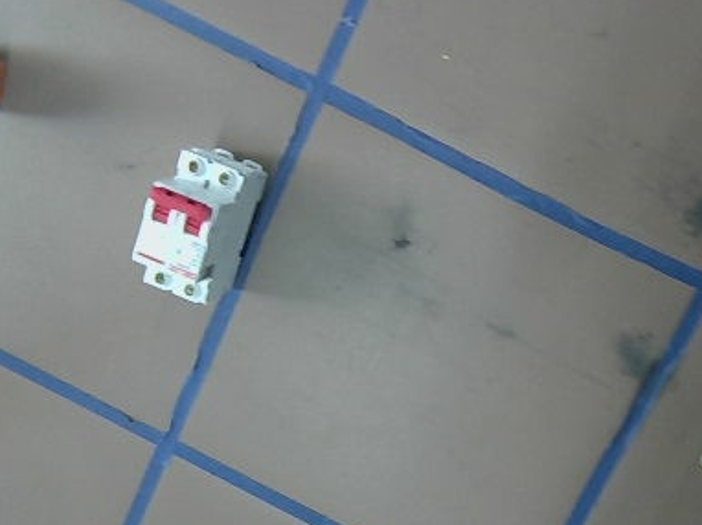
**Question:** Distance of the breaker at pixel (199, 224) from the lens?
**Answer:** 44.2 centimeters

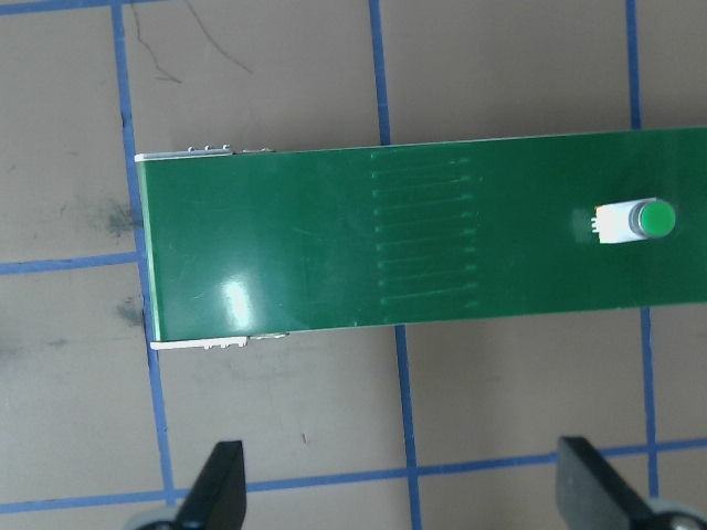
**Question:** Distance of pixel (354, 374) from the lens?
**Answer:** 49.9 centimeters

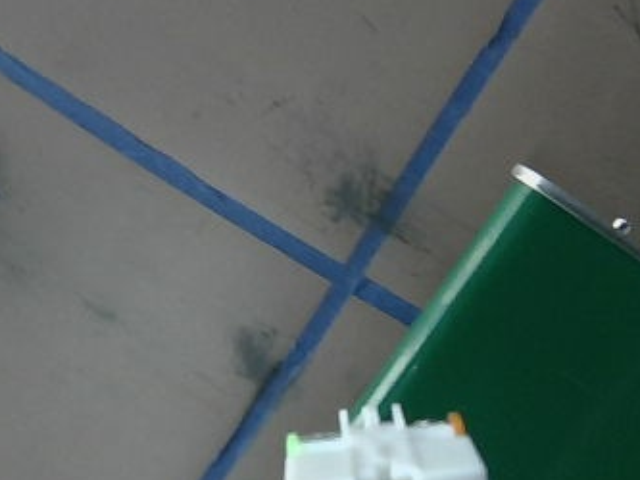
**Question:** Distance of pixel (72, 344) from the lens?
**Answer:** 42.7 centimeters

